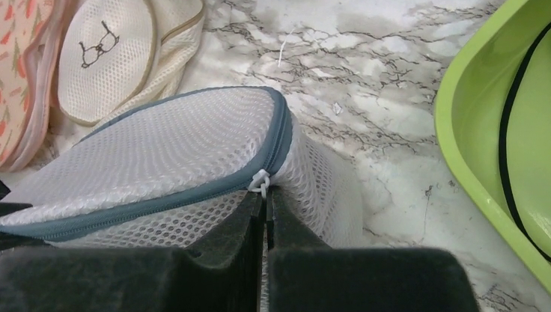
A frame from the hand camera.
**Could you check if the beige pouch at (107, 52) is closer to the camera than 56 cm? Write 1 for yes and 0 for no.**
1

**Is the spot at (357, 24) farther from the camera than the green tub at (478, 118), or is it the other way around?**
The spot at (357, 24)

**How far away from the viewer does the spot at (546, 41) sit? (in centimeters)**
21.8 cm

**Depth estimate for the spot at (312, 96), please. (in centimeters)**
28.9 cm

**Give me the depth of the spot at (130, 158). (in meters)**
0.166 m

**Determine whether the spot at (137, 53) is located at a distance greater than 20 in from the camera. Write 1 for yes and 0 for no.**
0

